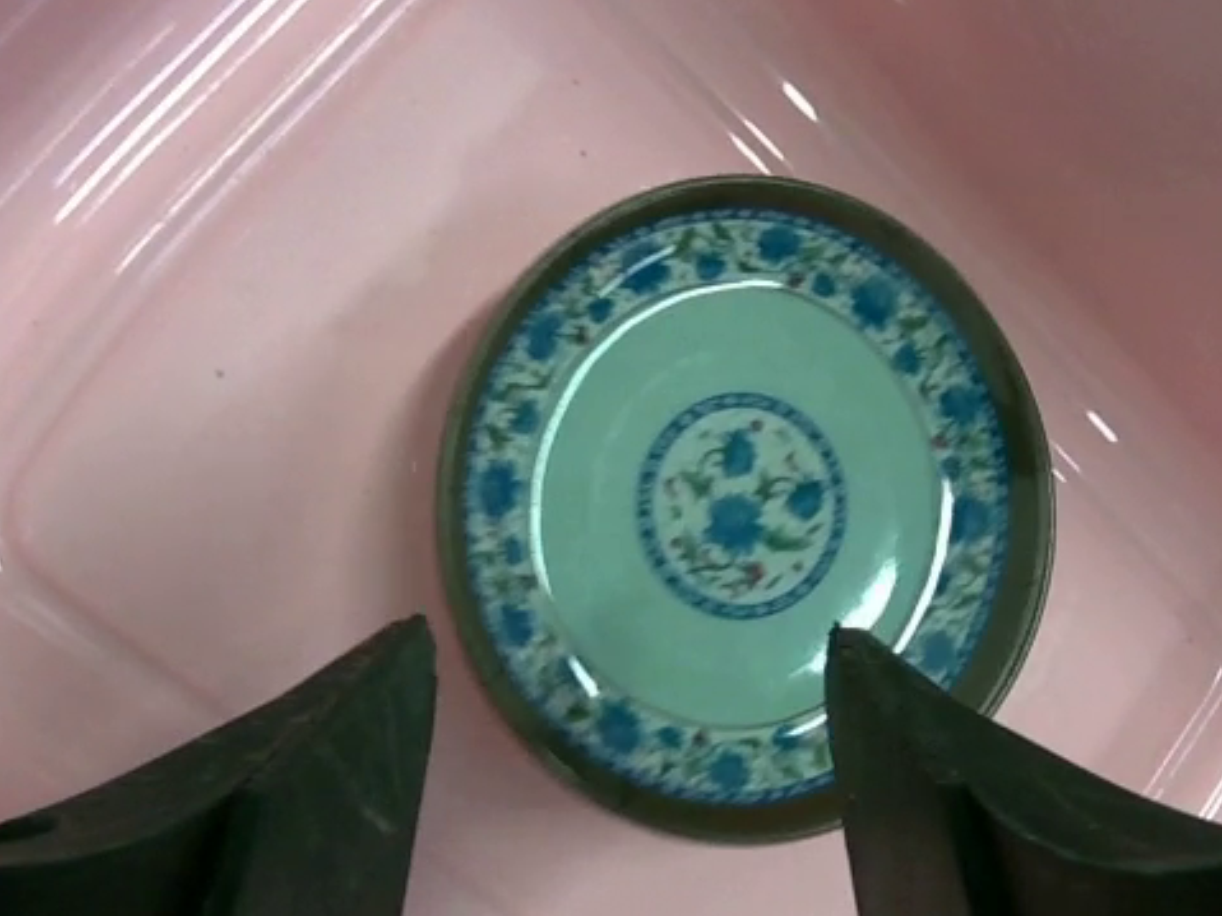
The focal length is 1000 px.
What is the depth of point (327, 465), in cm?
23.6
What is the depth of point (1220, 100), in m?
0.210
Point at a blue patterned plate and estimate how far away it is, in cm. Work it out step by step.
Pixel: (748, 422)
Edge pixels: (487, 685), (991, 319)
Span in the image = √((991 − 487)² + (685 − 319)²) = 623 px
Real span ≈ 14.8 cm
Distance from the camera = focal length × real span / span in the image = 1000 × 14.8 / 623 = 23.8 cm
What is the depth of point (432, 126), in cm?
24.0
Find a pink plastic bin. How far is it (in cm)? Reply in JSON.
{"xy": [207, 177], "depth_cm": 22.6}
